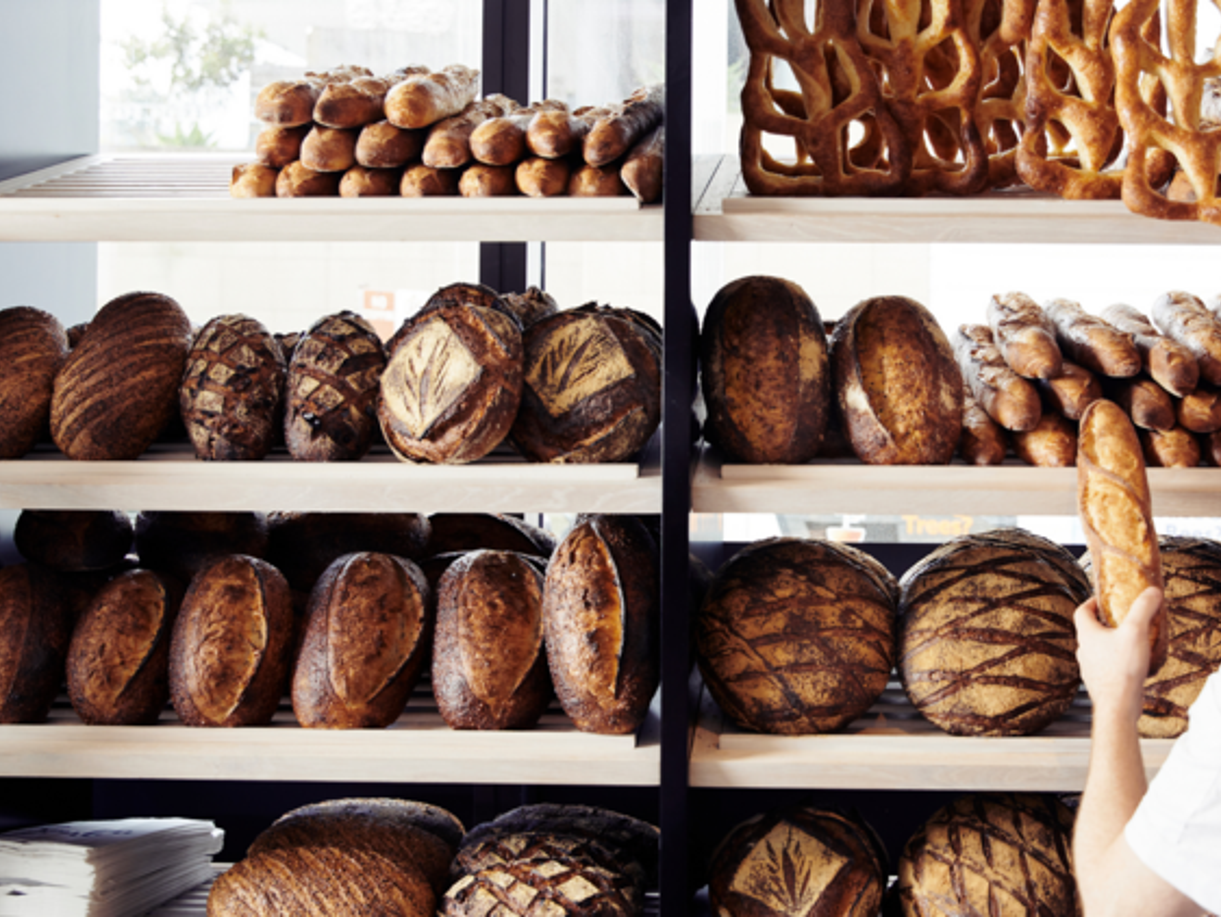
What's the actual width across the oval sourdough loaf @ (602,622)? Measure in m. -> 0.156 m or so.
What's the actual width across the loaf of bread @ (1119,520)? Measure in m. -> 0.080 m or so.
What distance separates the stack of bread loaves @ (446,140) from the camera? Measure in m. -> Its depth is about 1.838 m.
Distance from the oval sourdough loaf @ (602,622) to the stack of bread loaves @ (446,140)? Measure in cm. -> 67.7 cm
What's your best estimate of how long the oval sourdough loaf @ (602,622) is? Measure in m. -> 0.294 m.
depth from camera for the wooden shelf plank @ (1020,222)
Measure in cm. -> Around 180.0 cm.
